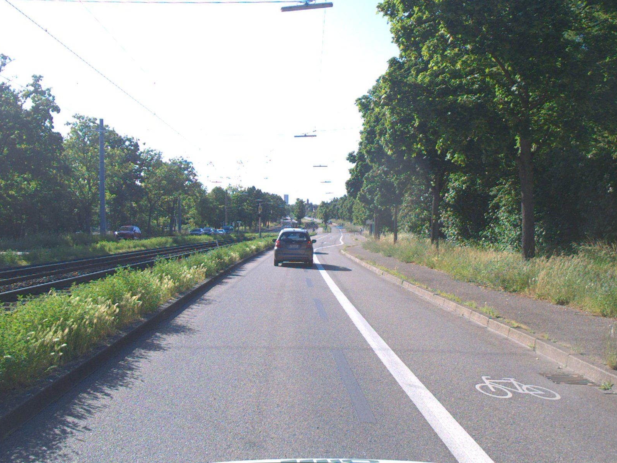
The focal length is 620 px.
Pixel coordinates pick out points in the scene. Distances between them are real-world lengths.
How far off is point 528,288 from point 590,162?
928 centimetres

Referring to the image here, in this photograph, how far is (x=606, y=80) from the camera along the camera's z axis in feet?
55.6

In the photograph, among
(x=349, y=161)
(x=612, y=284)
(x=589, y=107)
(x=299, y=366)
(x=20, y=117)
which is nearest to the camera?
(x=299, y=366)

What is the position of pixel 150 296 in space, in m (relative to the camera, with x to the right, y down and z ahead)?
(-2.58, 1.01, 10.11)

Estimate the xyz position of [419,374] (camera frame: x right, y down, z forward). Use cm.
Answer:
(120, 147, 674)

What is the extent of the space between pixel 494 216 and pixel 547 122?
59.0 ft

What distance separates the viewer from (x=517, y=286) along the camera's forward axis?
1507cm

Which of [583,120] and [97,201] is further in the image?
[97,201]

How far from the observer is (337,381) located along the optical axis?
6.27m

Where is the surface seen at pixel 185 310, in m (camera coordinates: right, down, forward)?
(-2.30, 1.40, 11.61)

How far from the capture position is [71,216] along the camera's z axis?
69.0 meters

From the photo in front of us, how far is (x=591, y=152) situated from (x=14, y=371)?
20403 mm

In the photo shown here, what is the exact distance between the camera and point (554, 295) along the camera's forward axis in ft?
41.4

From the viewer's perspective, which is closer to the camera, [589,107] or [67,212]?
[589,107]

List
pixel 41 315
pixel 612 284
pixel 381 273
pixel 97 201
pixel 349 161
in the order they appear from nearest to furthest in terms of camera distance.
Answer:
pixel 41 315
pixel 612 284
pixel 381 273
pixel 349 161
pixel 97 201

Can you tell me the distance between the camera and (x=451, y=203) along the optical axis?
37.9 m

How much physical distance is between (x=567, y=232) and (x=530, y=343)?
1766 cm

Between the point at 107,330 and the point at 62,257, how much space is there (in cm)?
2082

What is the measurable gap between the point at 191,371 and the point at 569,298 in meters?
8.64

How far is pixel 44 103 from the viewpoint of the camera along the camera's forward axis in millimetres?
37921

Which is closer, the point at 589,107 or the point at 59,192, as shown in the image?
the point at 589,107

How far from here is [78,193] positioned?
6806cm

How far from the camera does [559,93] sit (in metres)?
15.2
